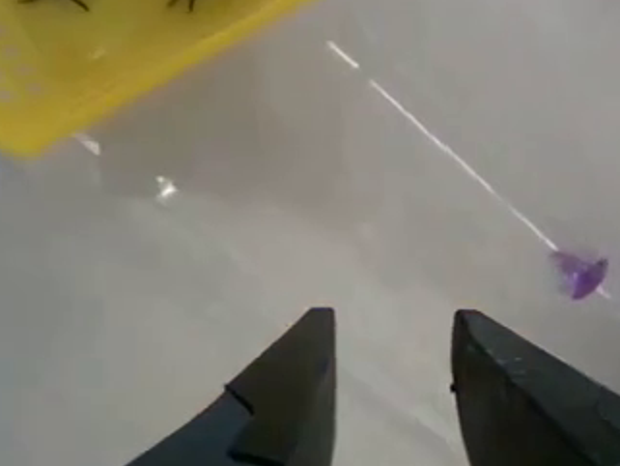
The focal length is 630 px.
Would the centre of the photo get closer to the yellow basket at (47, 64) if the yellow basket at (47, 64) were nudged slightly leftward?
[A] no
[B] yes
A
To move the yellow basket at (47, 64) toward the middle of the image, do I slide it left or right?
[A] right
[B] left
A
